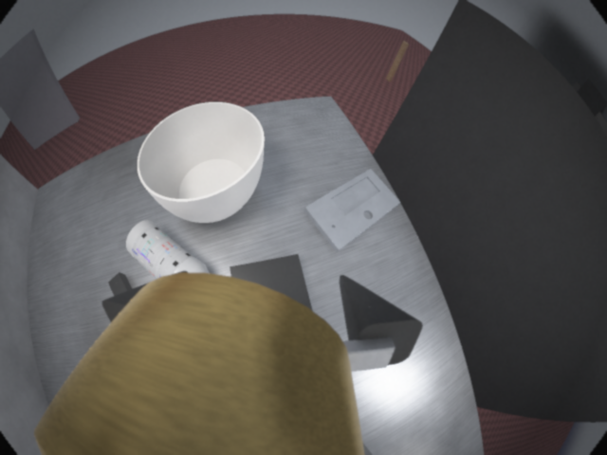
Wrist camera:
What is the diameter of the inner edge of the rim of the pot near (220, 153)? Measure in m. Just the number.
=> 0.153
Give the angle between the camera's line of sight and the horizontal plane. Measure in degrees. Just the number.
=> 66
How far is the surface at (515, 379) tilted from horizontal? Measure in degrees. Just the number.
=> 90
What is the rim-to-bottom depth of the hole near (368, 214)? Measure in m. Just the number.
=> 0.007
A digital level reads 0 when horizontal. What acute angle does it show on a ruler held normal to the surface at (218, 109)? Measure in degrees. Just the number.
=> 1
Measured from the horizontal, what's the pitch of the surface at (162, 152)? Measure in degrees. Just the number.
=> 83
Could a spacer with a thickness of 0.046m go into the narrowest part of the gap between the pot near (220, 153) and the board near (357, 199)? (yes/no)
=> Yes.
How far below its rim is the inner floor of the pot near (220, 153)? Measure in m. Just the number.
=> 0.098
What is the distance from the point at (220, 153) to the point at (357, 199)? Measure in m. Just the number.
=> 0.230
